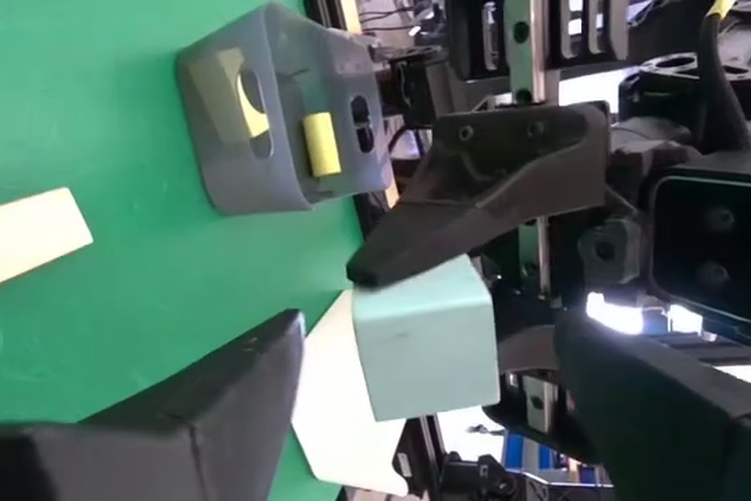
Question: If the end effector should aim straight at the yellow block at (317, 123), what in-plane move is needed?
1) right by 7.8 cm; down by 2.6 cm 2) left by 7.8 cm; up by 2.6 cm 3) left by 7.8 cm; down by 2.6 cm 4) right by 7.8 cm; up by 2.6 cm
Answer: 2) left by 7.8 cm; up by 2.6 cm

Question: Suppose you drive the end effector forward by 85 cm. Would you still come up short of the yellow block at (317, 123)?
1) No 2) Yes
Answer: 1) No

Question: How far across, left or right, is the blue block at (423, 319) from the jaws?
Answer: left by 0.1 cm

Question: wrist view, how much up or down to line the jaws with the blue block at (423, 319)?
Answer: up by 0.5 cm

